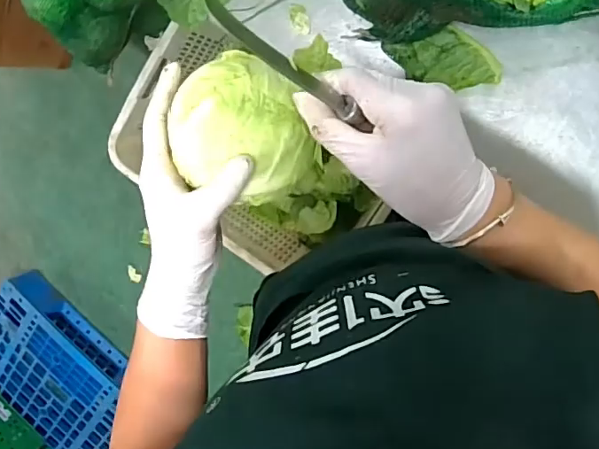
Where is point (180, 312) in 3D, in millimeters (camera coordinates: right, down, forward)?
(-85, 63, 380)

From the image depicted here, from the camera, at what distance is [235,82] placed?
329 mm

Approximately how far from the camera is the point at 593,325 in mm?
249

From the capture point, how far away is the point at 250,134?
330mm

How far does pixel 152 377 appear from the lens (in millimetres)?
389

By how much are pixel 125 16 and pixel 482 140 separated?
642 mm

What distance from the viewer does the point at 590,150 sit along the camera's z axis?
1.852 feet

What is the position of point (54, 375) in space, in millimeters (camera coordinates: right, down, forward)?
(-747, 463, 1510)

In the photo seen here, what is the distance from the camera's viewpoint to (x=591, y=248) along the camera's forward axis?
33.0 centimetres

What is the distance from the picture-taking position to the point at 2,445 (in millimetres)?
1404

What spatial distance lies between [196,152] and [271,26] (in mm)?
327

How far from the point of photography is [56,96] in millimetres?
1434

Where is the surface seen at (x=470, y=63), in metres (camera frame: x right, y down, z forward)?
(0.186, -0.174, 0.553)

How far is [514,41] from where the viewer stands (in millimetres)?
560

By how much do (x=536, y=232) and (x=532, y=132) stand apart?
286 millimetres
